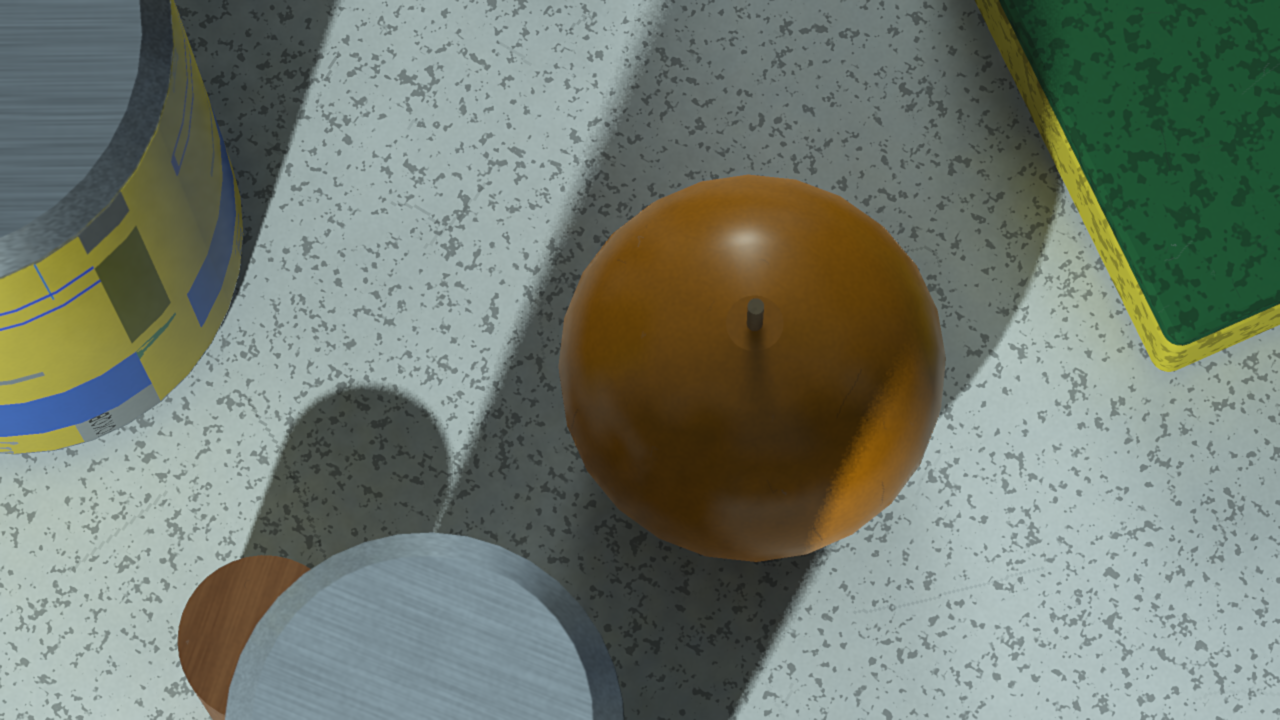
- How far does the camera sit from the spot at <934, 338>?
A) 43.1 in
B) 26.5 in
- B)
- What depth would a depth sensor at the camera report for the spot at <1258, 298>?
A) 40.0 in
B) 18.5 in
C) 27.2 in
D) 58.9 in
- C)
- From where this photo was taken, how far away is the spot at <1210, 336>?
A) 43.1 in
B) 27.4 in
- B)
